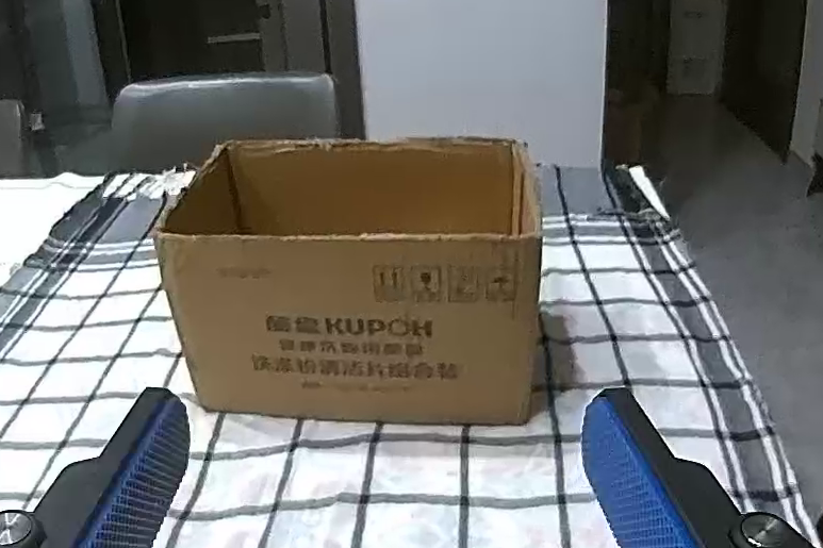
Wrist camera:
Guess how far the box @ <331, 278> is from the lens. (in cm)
37.6 centimeters.
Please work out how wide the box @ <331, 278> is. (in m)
0.227 meters.
